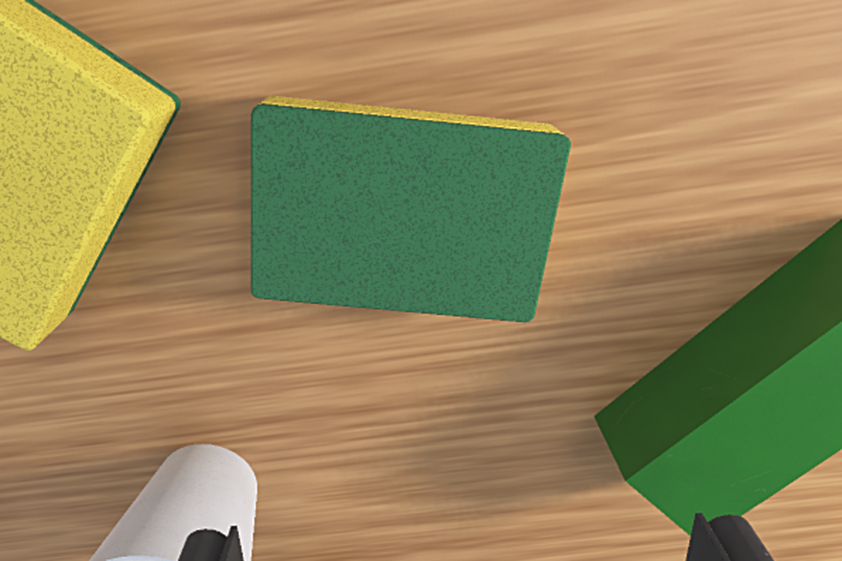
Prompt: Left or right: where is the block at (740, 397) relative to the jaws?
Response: right

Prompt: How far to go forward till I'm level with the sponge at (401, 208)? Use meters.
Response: 0.120 m

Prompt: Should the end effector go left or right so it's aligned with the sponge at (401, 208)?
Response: left

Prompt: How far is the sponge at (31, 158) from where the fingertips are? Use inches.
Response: 7.2 in

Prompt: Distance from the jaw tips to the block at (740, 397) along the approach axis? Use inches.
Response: 4.0 in

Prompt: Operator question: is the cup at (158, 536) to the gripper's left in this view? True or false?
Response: true

